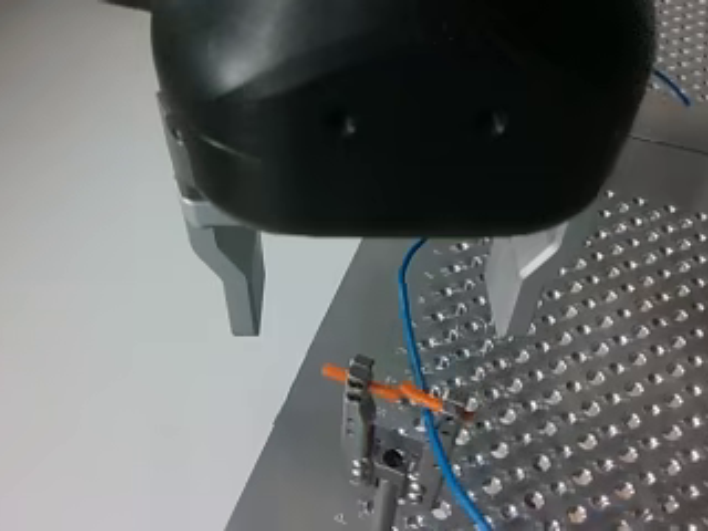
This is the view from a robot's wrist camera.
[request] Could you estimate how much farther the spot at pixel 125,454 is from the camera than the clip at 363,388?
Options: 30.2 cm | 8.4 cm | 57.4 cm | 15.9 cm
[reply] 15.9 cm
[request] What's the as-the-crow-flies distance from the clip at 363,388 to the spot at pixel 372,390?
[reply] 0.3 cm.
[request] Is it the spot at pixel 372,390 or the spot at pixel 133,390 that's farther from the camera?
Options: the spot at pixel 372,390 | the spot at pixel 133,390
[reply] the spot at pixel 133,390
